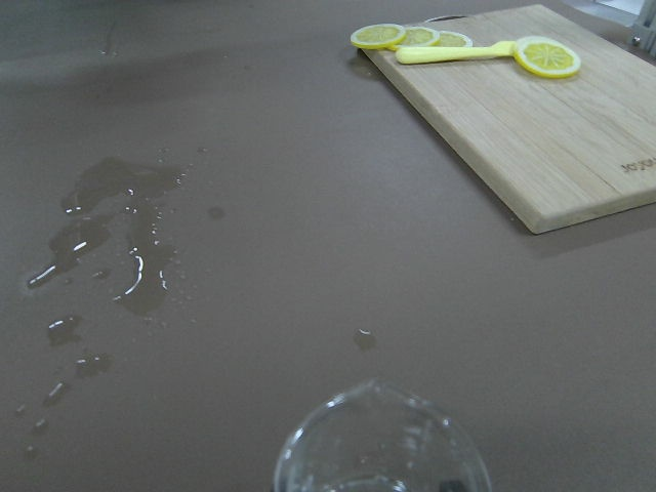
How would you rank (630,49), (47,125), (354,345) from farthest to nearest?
(630,49) > (47,125) > (354,345)

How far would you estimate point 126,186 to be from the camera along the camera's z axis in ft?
1.182

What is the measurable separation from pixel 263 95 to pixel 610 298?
34.0 centimetres

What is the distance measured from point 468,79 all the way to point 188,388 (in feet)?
1.181

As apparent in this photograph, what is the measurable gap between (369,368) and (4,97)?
456 millimetres

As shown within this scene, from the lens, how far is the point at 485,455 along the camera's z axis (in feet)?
0.704

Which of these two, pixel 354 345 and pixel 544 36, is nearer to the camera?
pixel 354 345

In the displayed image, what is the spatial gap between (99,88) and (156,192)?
195 millimetres

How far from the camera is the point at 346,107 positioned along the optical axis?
439mm

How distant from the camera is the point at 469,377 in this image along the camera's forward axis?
0.242 metres

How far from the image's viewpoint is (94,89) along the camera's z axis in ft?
1.550

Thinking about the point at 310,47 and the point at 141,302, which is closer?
the point at 141,302

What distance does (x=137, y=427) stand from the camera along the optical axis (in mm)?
226

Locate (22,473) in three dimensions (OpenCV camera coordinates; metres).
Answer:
(-0.138, 0.103, 0.212)

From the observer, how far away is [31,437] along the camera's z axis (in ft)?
0.733

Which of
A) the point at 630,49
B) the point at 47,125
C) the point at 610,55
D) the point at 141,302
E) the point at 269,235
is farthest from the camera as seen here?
the point at 630,49

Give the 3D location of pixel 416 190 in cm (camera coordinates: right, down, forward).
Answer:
(6.5, -4.0, 35.1)

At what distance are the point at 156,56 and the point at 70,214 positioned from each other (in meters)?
0.265

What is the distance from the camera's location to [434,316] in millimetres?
270

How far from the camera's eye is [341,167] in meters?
0.373

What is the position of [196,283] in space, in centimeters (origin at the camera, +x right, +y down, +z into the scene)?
(-8.1, 2.4, 29.0)

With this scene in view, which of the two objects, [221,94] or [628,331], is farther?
[221,94]

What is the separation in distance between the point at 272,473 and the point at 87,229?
8.45 inches
